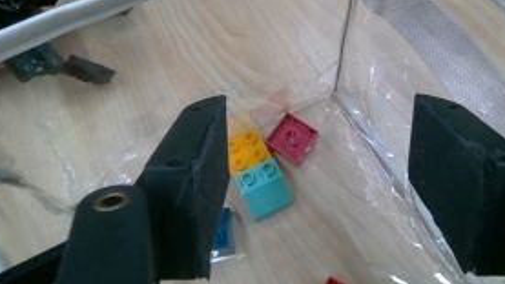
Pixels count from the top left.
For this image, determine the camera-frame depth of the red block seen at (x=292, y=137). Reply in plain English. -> Measured from the camera, the red block seen at (x=292, y=137) is 32.0 cm away.
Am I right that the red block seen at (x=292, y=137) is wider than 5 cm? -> No.
